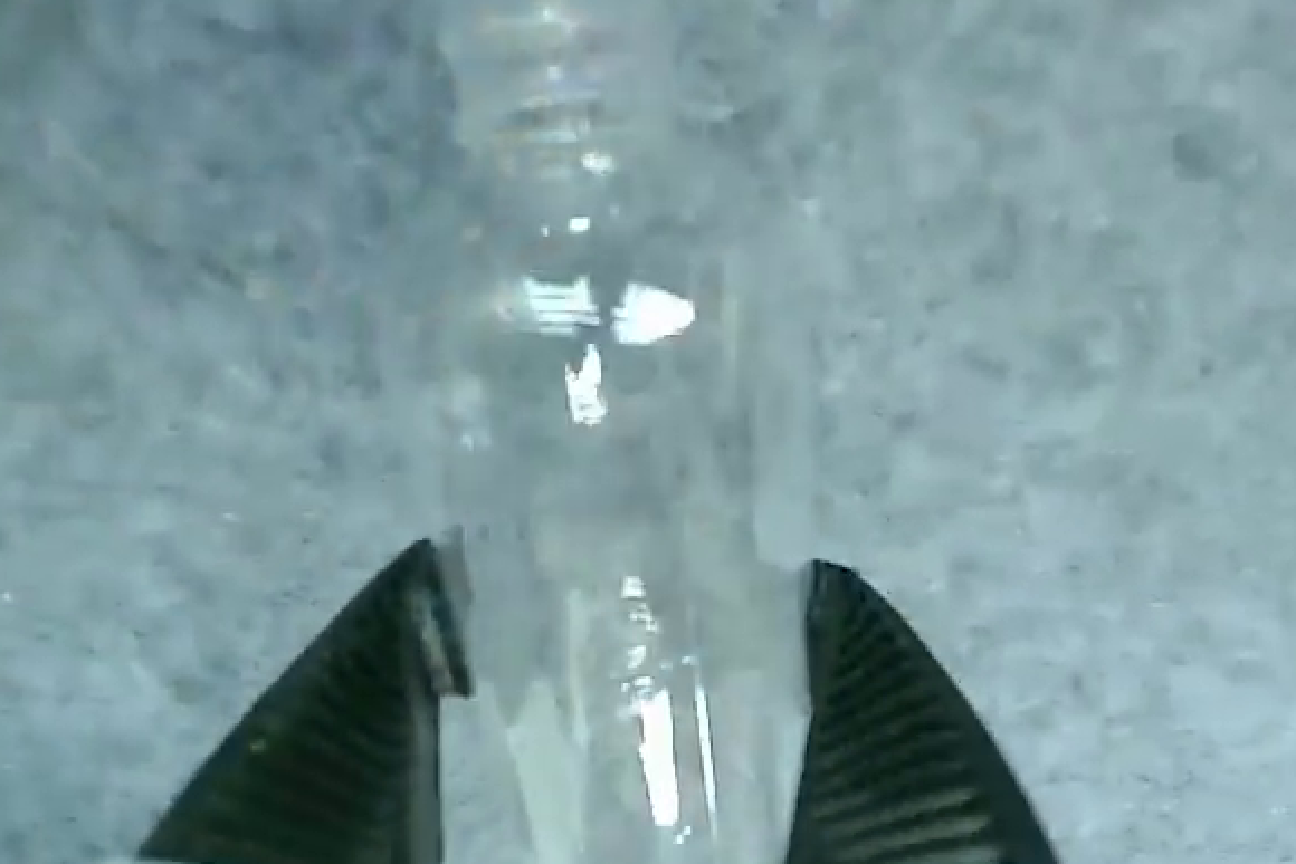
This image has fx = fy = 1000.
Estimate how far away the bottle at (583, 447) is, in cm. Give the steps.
Actual size ≈ 4.7 cm
Edge pixels: (446, 458), (798, 431)
Apparent size = √((798 − 446)² + (458 − 431)²) = 353 px
Depth = focal length × actual size / apparent size = 1000 × 4.7 / 353 = 13.3 cm
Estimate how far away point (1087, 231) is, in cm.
12.0
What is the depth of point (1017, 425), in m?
0.133
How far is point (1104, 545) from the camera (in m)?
0.140
